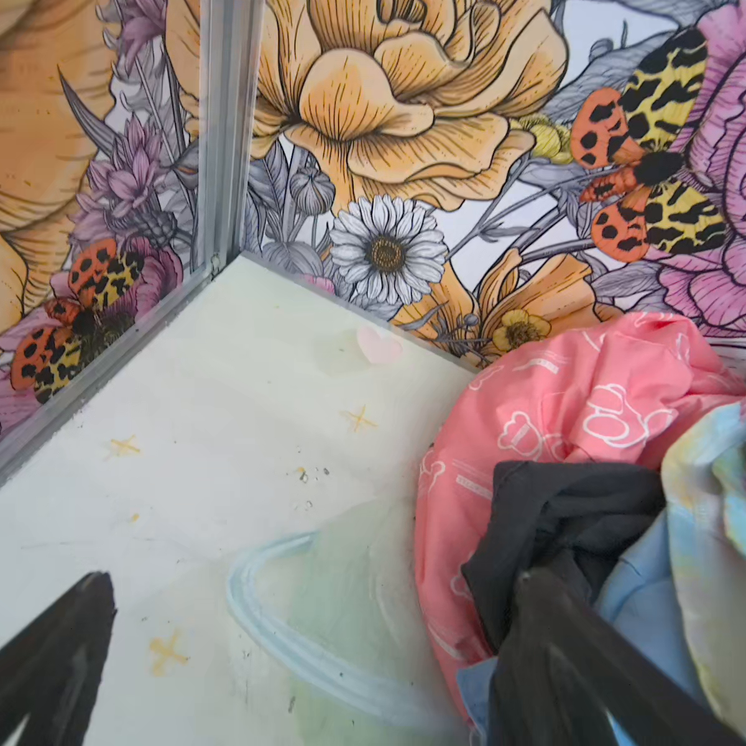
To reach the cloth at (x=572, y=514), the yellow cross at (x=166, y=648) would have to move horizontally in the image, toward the right.
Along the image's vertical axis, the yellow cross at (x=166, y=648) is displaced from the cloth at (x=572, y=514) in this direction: down.
